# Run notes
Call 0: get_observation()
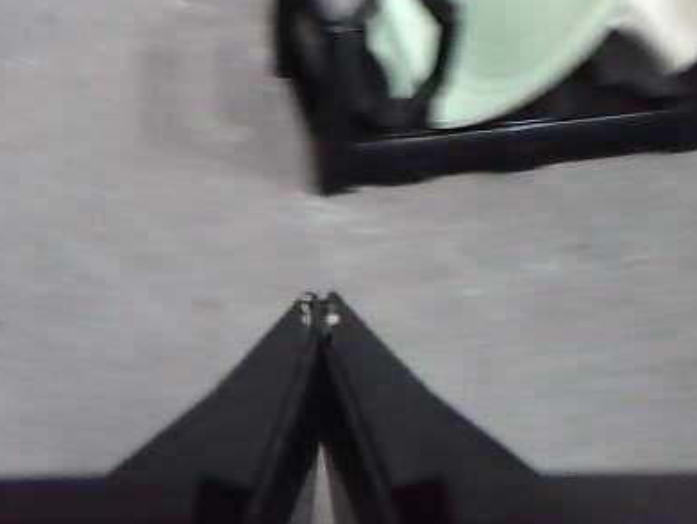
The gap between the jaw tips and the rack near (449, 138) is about 22cm.
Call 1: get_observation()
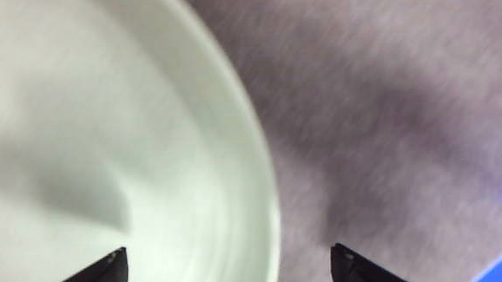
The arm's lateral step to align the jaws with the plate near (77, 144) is 6cm left.
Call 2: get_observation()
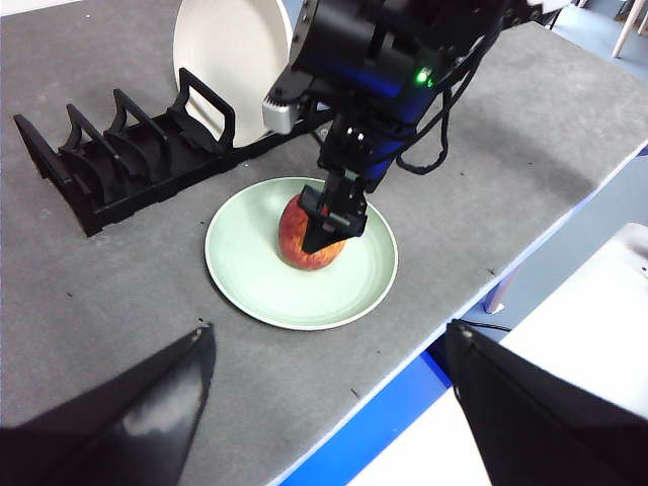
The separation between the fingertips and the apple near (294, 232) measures 31cm.
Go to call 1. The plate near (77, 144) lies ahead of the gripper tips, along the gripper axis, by 3cm.
